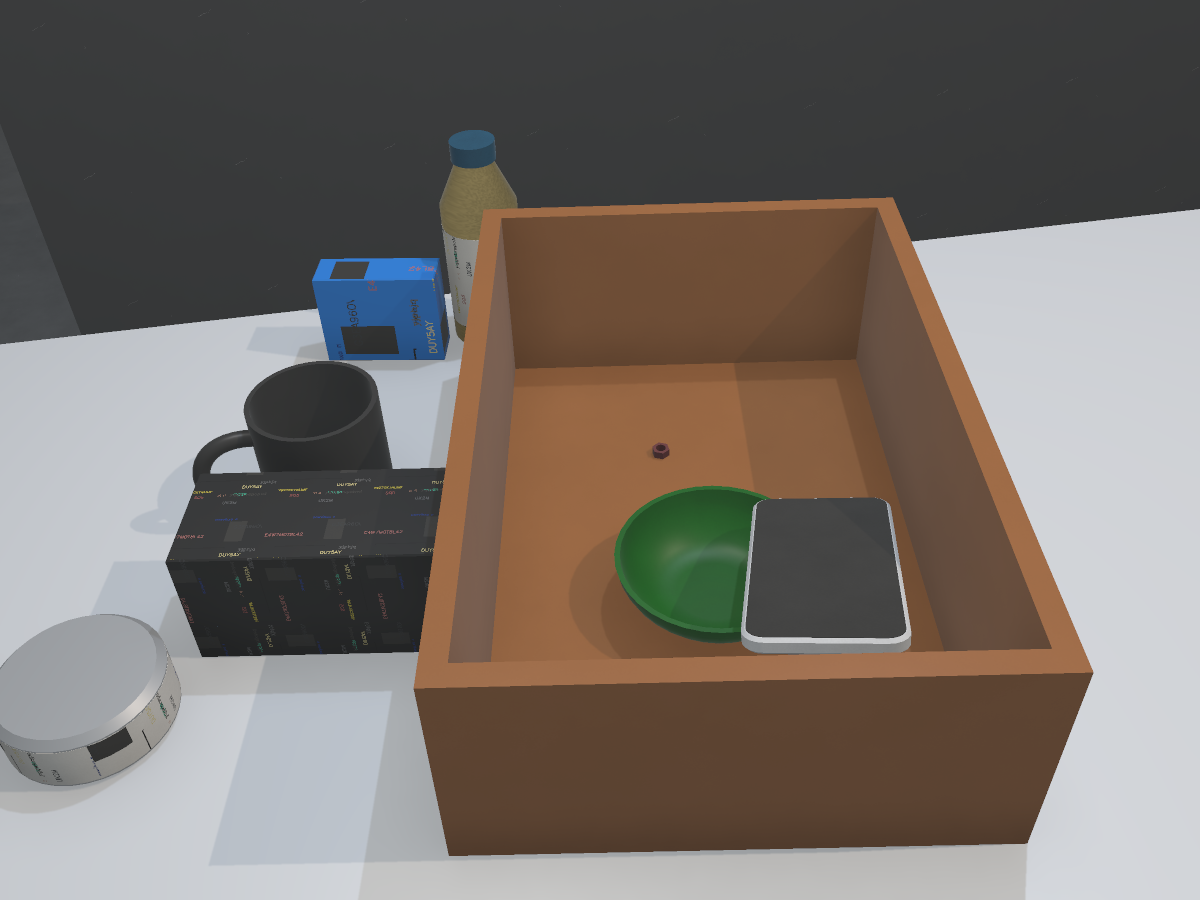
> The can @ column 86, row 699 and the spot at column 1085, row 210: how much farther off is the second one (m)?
0.767 meters
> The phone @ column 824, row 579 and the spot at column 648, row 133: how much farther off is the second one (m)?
0.626 meters
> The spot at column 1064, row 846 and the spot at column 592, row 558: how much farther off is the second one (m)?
0.142 meters
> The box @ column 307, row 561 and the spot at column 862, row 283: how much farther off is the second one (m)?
0.191 meters
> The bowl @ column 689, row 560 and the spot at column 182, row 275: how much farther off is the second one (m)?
0.535 meters
